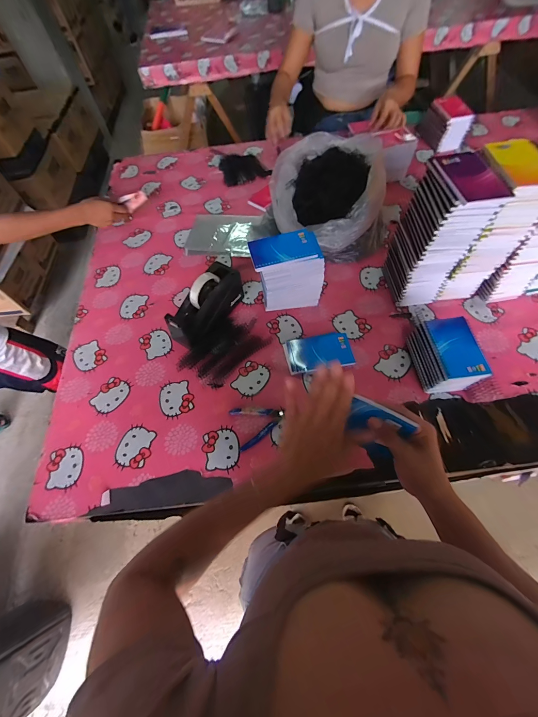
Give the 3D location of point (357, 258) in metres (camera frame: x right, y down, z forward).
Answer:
(0.239, -0.271, 0.793)

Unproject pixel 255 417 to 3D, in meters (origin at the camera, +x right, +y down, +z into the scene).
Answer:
(-0.027, 0.121, 0.606)

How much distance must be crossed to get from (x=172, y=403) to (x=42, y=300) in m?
1.934

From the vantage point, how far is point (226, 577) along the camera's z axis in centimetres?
124.6

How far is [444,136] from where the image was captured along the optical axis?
3.296 feet

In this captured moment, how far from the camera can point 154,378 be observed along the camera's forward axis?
678 mm

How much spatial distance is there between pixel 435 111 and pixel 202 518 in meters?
1.391

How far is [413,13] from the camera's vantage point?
36.70 inches

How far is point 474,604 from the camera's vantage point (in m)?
0.229

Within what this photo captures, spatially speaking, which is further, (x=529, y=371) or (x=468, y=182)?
(x=529, y=371)

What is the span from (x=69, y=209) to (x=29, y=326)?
4.966 ft

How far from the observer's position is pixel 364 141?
2.588ft

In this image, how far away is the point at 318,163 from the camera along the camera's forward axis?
76.7cm

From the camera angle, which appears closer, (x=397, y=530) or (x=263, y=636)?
(x=263, y=636)

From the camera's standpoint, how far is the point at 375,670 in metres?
0.181

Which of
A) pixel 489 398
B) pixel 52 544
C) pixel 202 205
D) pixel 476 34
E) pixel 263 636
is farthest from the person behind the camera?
pixel 476 34

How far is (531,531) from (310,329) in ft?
4.855

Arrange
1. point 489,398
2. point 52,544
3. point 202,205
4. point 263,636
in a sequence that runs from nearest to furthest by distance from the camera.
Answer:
1. point 263,636
2. point 489,398
3. point 202,205
4. point 52,544

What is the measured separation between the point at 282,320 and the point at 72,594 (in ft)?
4.755

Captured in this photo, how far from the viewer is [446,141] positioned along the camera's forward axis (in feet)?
3.295

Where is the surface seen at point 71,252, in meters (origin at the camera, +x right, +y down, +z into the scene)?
(-1.465, -0.787, 2.181)

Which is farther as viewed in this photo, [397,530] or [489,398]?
[397,530]

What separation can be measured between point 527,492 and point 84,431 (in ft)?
6.019
